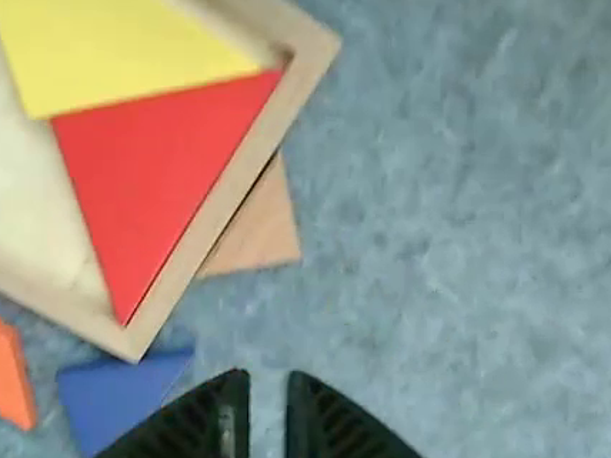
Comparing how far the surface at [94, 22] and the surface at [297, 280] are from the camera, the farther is the surface at [297, 280].
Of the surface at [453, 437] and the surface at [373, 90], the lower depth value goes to the surface at [373, 90].
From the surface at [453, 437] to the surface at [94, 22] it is 7in.
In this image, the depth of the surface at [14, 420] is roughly 8in.
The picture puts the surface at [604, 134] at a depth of 8in.
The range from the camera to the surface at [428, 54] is 8in.
